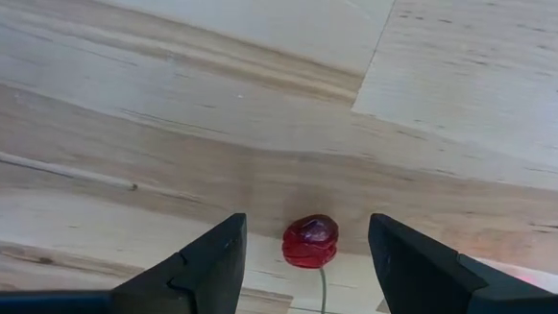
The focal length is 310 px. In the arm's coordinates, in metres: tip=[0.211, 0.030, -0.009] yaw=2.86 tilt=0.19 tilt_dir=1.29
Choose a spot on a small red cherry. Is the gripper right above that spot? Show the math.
Small red cherry: pixel (311, 241)
Spot straight below the gripper: (314, 230)
Error right in the picture: about -0.001 m
Error up in the picture: about -0.001 m
Picture right, in the arm's axes = (cos(yaw), sin(yaw)) = (cos(2.86), sin(2.86)) = (-0.961, 0.278)
Picture up, in the arm's axes = (-sin(yaw), cos(yaw)) = (-0.278, -0.961)
Move = error right * picture right + error up * picture up = -0.001 * (-0.961, 0.278) + (-0.001) * (-0.278, -0.961) = (0.001, 0.001) m
Target = tip + move = (0.211, 0.030) + (0.001, 0.001) = (0.212, 0.031) m
Distance to move = sqrt(0.001^2 + 0.001^2) = 0.001 m
Lined up (within 0.02 m)? 0.001 < 0.02, so yes
